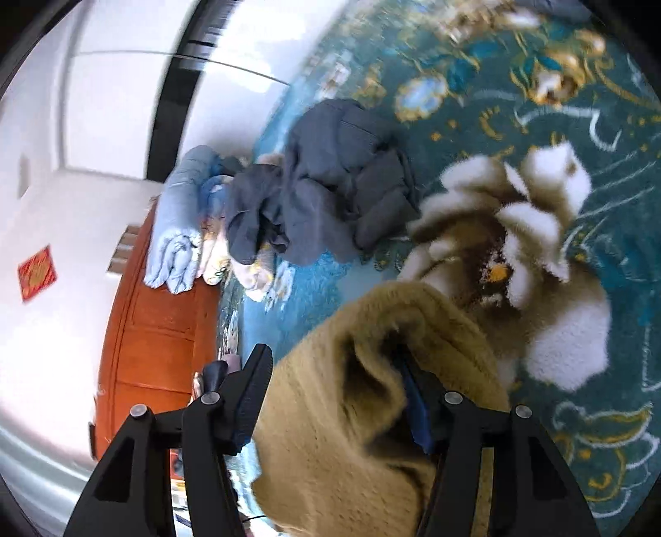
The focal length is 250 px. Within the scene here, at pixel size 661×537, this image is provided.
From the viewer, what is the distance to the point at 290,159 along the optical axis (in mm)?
388

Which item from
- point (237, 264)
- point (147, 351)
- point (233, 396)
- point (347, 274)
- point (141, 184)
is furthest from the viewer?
point (141, 184)

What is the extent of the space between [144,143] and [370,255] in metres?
2.037

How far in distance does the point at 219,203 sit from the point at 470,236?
1150 mm

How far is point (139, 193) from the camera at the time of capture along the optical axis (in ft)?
4.823

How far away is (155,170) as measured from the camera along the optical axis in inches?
59.75

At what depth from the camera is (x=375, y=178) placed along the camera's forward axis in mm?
209

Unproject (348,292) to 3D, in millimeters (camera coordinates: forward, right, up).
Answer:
(256, 20, -10)

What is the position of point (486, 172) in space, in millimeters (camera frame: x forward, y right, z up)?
(129, 101, 71)

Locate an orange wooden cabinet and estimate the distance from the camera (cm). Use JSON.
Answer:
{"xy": [157, 331], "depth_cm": 97.2}

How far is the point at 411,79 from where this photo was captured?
20.7 centimetres

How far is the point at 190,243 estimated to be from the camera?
3.040ft

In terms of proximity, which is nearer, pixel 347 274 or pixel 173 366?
pixel 347 274

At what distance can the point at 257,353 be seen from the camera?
103 mm

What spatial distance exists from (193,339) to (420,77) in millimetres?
1232

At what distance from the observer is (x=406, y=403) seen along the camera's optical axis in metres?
0.085

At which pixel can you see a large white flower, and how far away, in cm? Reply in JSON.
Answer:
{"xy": [537, 256], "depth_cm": 9.7}

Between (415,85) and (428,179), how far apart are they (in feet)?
0.440

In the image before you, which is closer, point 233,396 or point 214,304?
point 233,396
